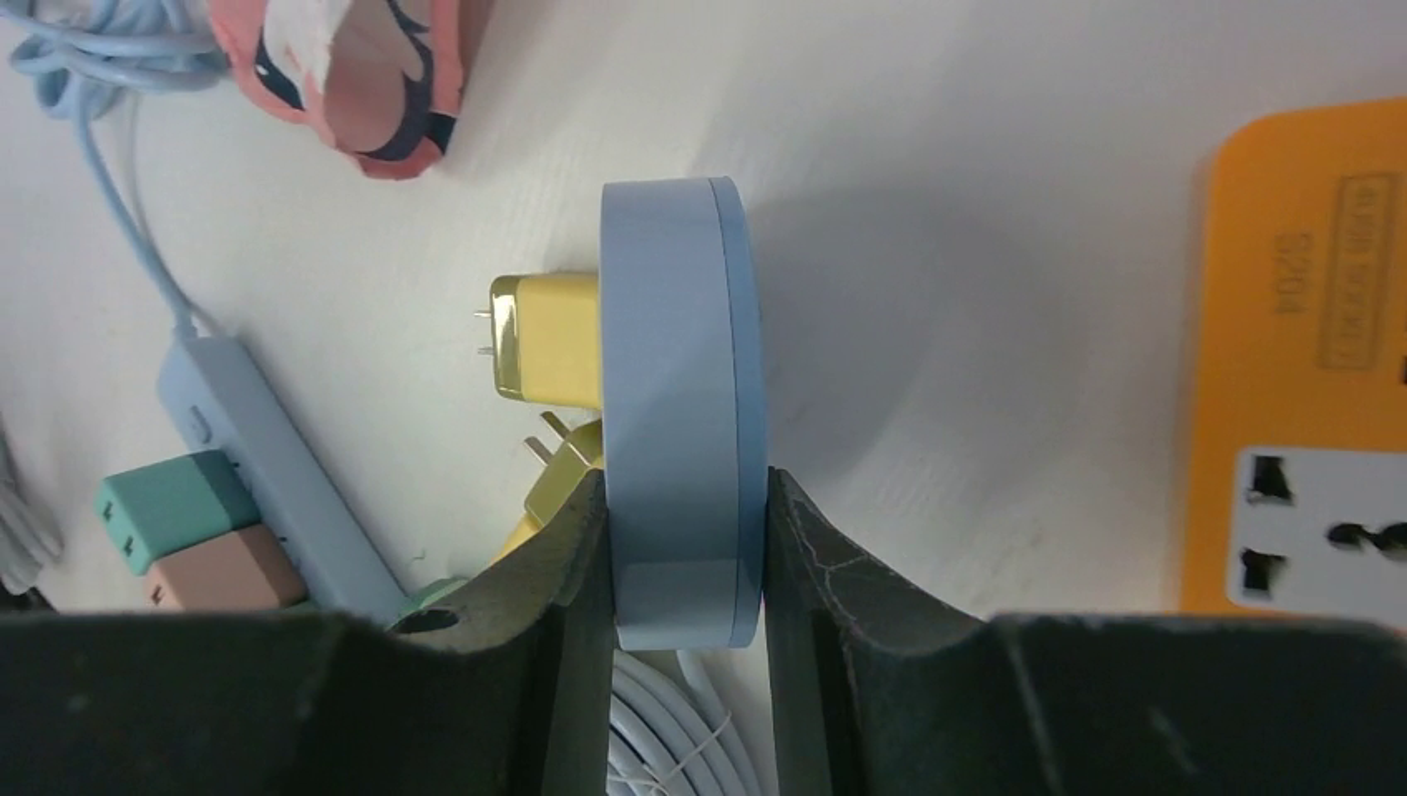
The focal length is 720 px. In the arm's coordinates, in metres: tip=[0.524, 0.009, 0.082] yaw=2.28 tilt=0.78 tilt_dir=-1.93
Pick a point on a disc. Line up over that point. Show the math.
Disc: pixel (681, 398)
Where the gripper would land: (802, 407)
Gap right in the picture: about 0.010 m, after correcting for the viewing angle (in raw pixels, the point is left of the landing spot)
Gap up in the picture: about 0.023 m
Picture right, in the arm's axes = (cos(yaw), sin(yaw)) = (cos(2.28), sin(2.28)) = (-0.651, 0.759)
Picture up, in the arm's axes = (-sin(yaw), cos(yaw)) = (-0.759, -0.651)
Move = gap right * picture right + gap up * picture up = 0.010 * (-0.651, 0.759) + 0.023 * (-0.759, -0.651) = (-0.024, -0.007) m
New position = tip + move = (0.524, 0.009) + (-0.024, -0.007) = (0.500, 0.002) m
Distance to move = sqrt((-0.024)^2 + (-0.007)^2) = 0.025 m
Already lined up (within 0.02 m)? 0.025 >= 0.02, so no
